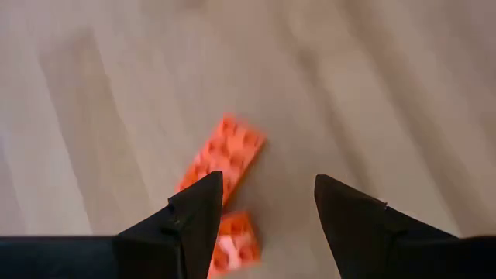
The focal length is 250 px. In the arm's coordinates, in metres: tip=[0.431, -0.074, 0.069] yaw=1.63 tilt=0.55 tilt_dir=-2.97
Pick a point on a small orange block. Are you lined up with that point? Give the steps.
Small orange block: pixel (229, 151)
Going straight down, the gripper lands at: (271, 188)
Error right in the image ≈ -0.027 m
Error up in the image ≈ 0.025 m
Image right, in the arm's axes = (cos(yaw), sin(yaw)) = (cos(1.63), sin(1.63)) = (-0.059, 0.998)
Image up, in the arm's axes = (-sin(yaw), cos(yaw)) = (-0.998, -0.059)
Move = error right × image right + error up × image up = -0.027 × (-0.059, 0.998) + 0.025 × (-0.998, -0.059) = (-0.023, -0.028) m
New position = tip + move = (0.431, -0.074) + (-0.023, -0.028) = (0.408, -0.102) m
Distance to move = √((-0.023)² + (-0.028)²) = 0.036 m
Lined up (within 0.02 m)? 0.036 ≥ 0.02, so no
